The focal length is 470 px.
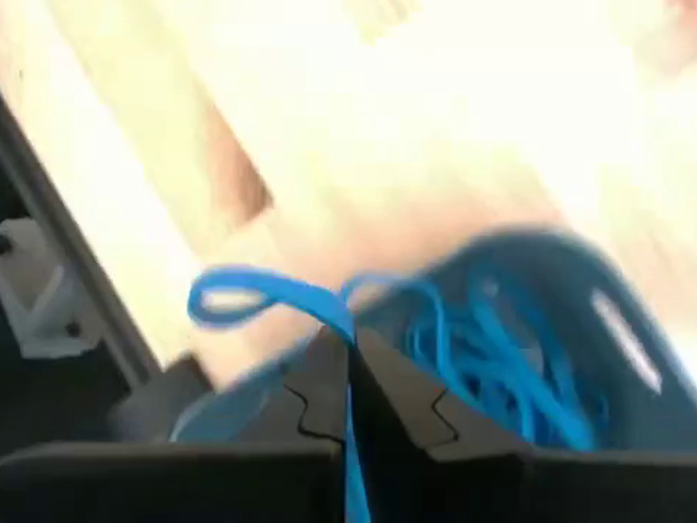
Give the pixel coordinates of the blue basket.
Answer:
[597,363]

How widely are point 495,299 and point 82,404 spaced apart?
0.57 m

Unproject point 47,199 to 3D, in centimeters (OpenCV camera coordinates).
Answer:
(-15.0, -3.1, 22.1)

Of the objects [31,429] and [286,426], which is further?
[31,429]

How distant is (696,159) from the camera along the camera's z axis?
0.590 feet

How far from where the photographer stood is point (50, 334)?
1.02 m

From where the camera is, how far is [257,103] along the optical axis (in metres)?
0.20

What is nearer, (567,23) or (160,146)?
(567,23)

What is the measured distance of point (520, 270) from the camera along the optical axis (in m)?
0.18

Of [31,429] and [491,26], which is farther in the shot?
[31,429]

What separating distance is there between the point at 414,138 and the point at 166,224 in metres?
0.12

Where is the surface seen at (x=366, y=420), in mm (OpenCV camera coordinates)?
(3, 29, 86)

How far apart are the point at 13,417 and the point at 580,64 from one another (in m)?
0.65

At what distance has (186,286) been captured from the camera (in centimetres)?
21.4

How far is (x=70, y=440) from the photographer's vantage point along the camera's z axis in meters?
0.55

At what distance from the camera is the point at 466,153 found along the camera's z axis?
191 mm

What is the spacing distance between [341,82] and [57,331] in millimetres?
1111

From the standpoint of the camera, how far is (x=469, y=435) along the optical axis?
0.06 metres

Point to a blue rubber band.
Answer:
(263, 298)
